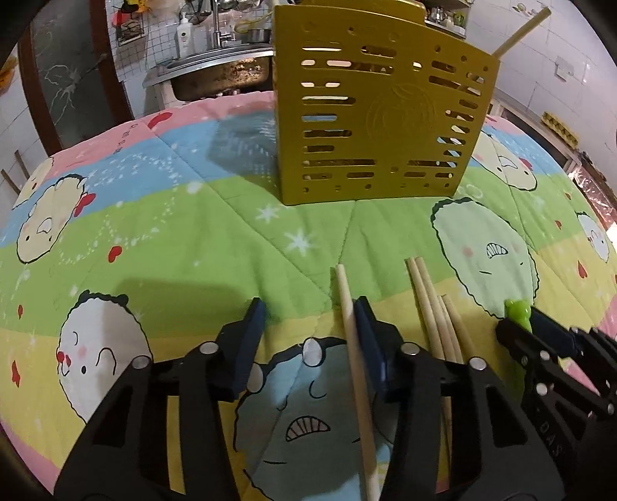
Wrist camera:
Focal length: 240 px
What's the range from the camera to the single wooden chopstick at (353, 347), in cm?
About 10.5 cm
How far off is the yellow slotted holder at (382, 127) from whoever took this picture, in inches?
About 5.0 in
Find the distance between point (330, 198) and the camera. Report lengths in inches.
About 6.5 in
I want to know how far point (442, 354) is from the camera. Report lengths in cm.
About 10.1 cm
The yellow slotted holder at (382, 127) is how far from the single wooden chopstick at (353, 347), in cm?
About 12.4 cm
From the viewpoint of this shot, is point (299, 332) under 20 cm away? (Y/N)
Y
